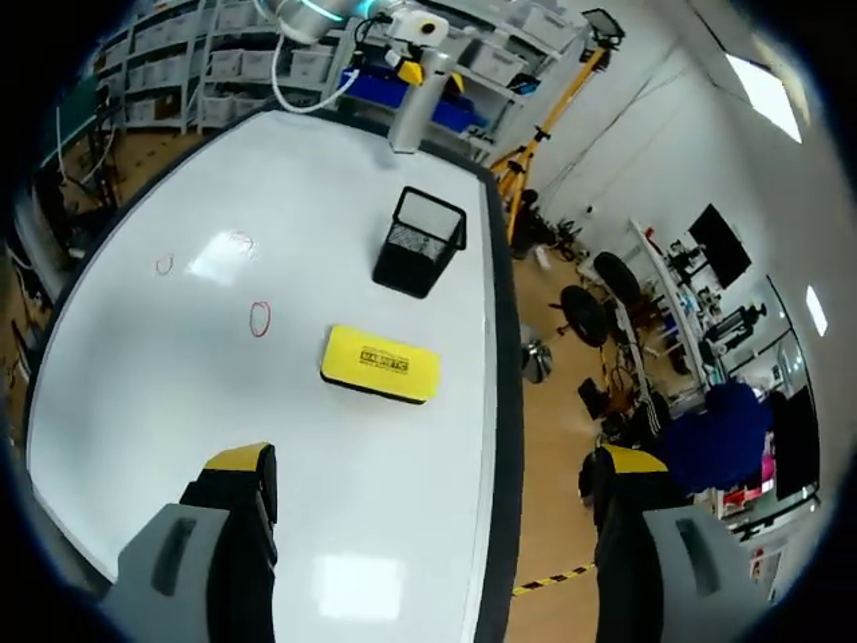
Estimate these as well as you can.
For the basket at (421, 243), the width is 7cm.
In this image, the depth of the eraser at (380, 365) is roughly 25cm.
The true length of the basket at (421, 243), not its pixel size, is 12cm.
